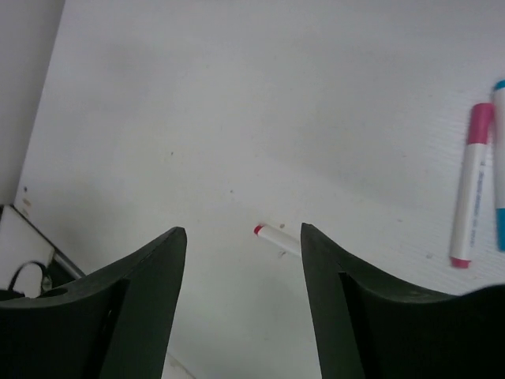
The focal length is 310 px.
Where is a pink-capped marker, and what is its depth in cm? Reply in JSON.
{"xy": [483, 112], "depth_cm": 22.8}
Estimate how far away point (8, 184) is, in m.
0.611
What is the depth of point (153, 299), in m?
0.099
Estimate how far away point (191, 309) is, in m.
0.368
